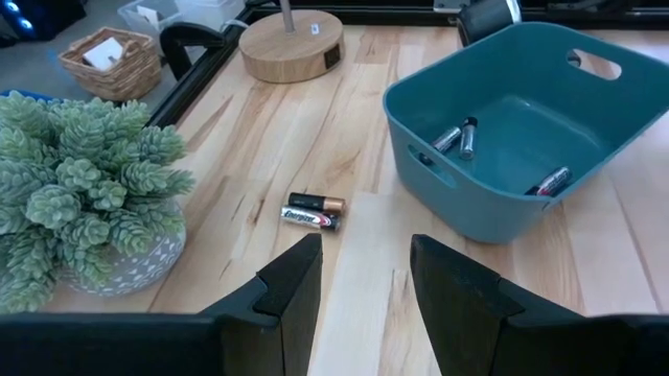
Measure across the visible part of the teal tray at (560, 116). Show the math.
Actual size ≈ 20.6 cm
Edges: (415, 194), (600, 40)
Size in the image = sqrt((600 - 415)^2 + (194 - 40)^2) = 241 px
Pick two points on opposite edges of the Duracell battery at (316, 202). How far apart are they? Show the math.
Actual size ≈ 4.9 cm
Edges: (288, 198), (345, 207)
Size in the image = sqrt((345 - 288)^2 + (207 - 198)^2) = 58 px
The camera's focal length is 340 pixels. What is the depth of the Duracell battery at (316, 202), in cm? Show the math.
Depth = focal length * actual size / size in the image = 340 * 4.9 / 58 = 28.7 cm
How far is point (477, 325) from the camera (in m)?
0.065
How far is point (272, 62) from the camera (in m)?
0.407
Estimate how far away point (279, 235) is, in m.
0.283
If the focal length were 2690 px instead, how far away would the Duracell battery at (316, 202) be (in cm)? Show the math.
Depth = focal length * actual size / size in the image = 2690 * 4.9 / 58 = 227.3 cm
